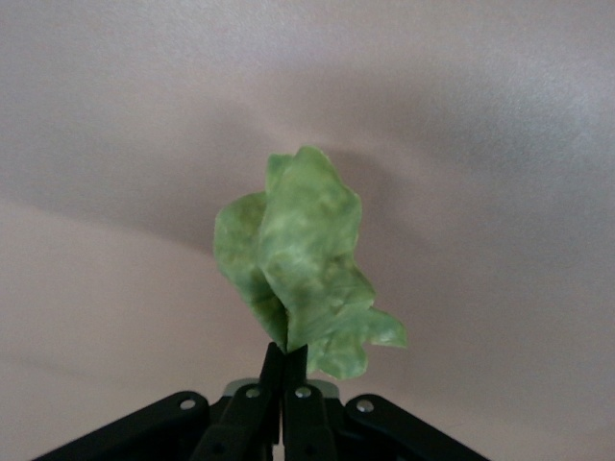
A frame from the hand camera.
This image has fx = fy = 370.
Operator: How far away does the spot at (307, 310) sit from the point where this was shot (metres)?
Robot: 0.139 m
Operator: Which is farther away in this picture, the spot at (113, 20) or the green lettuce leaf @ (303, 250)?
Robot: the spot at (113, 20)
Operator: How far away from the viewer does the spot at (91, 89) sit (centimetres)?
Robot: 20.7 cm
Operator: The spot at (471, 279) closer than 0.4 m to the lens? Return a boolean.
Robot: true
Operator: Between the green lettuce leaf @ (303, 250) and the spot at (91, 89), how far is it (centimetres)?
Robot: 16.7 cm
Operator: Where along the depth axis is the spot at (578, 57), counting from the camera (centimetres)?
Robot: 19.1 cm
